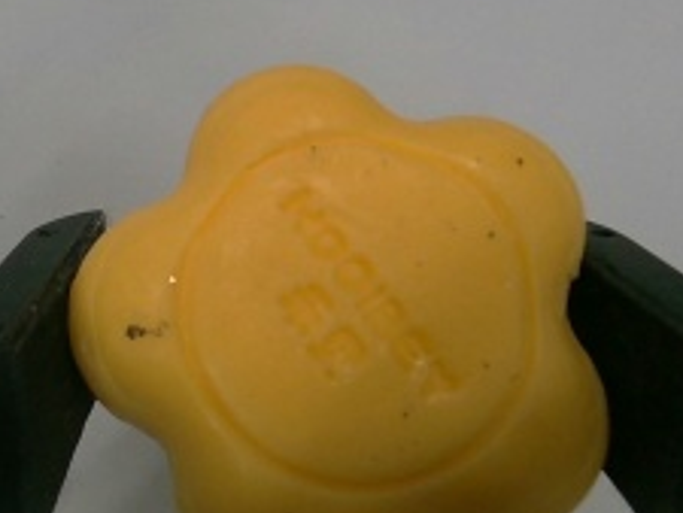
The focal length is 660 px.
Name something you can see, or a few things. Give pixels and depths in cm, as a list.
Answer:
- orange flower-shaped soap (338, 344): 6.7 cm

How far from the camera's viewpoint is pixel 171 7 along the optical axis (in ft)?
0.523

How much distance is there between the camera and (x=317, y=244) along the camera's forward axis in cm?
6.7

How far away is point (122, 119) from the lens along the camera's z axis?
0.150 metres

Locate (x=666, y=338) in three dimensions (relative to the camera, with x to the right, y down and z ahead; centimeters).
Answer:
(3.4, 0.9, 7.6)

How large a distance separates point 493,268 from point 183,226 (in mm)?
33

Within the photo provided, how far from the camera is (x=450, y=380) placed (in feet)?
0.226

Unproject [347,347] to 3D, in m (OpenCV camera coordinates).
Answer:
(0.000, 0.009, 0.067)

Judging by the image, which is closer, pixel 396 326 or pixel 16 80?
pixel 396 326

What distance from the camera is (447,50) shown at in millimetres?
165

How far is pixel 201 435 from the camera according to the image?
0.216ft

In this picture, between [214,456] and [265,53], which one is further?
[265,53]

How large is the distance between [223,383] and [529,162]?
4.2 centimetres

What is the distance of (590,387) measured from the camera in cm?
7.9

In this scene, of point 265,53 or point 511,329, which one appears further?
point 265,53

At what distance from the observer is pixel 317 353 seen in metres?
0.066

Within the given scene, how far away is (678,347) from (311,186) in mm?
42

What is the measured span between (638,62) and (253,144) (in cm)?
13.3
